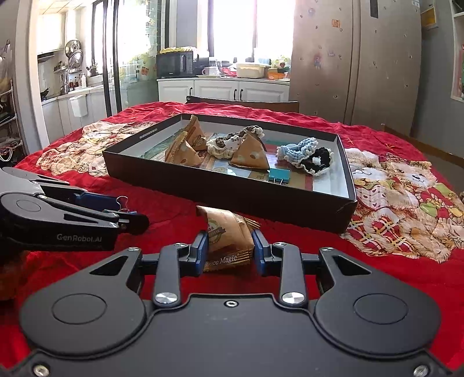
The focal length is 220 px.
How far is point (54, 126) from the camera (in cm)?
260.8
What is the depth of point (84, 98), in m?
2.228
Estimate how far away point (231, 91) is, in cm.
179.4
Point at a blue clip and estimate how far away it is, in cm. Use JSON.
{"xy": [281, 174], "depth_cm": 26.8}
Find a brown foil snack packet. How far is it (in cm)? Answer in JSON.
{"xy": [195, 138], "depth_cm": 33.2}
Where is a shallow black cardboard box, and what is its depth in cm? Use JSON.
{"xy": [321, 211], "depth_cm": 18.7}
